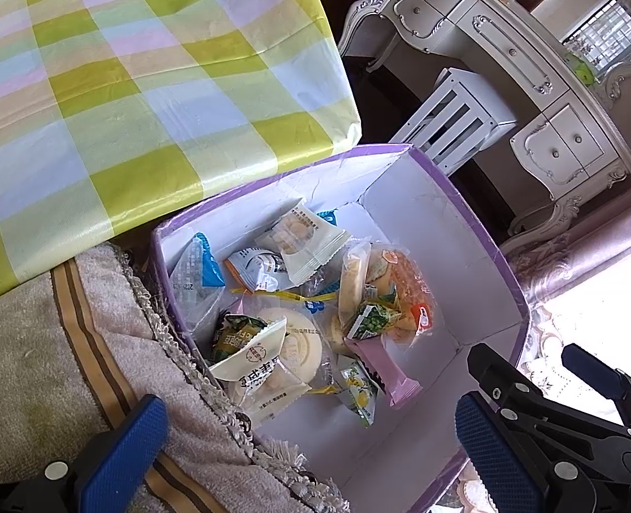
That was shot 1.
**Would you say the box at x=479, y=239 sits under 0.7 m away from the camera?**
yep

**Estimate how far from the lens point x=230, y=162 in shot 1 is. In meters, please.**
About 0.202 m from the camera.

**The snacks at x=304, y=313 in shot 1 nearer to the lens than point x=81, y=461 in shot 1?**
nope

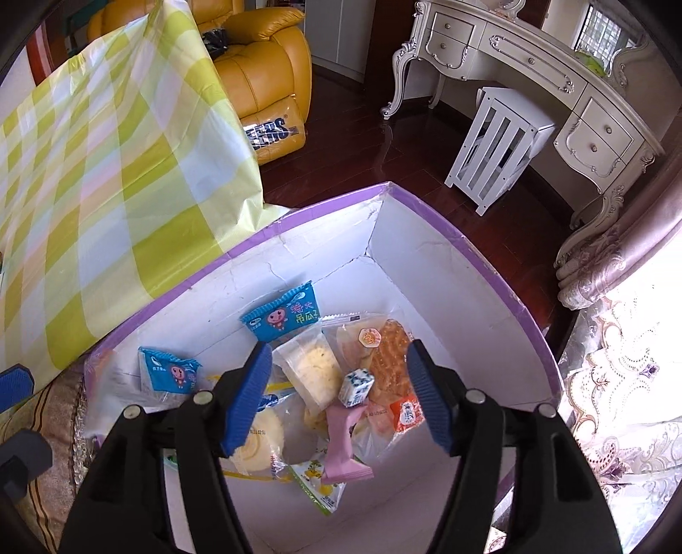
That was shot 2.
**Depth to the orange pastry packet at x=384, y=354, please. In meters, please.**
It's roughly 0.215 m from the lens.

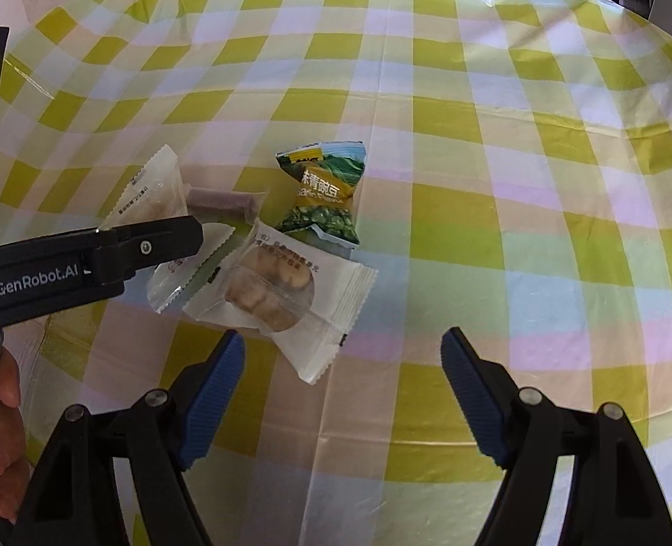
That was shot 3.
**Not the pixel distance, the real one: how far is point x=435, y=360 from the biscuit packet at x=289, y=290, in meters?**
Best guess: 0.074 m.

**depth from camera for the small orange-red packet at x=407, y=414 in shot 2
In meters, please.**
About 0.184 m.

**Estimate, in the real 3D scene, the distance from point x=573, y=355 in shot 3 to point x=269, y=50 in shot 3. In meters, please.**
Approximately 0.388 m.

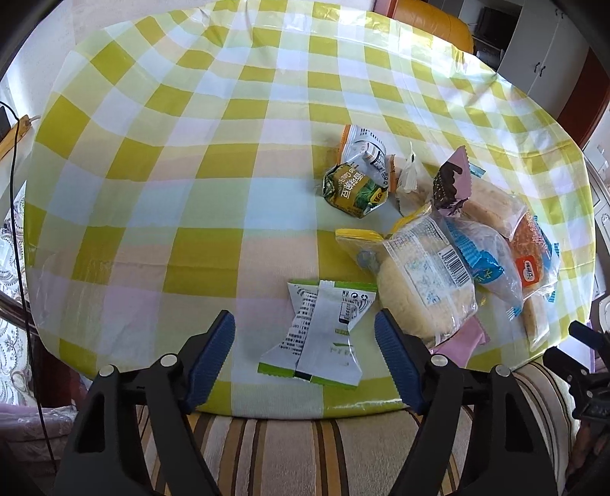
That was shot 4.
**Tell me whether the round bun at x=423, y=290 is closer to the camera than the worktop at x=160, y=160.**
yep

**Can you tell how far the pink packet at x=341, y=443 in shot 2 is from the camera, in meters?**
Roughly 0.177 m from the viewpoint.

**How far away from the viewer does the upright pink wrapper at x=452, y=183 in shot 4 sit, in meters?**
The camera is 0.131 m from the upright pink wrapper at x=452, y=183 in shot 4.

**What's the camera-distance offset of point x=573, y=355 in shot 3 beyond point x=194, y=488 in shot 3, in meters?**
Around 0.021 m deeper.

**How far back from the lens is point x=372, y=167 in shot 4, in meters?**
I'd say 0.203 m.

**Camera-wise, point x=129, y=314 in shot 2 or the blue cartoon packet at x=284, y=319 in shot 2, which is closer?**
Point x=129, y=314 in shot 2, by the look of it.

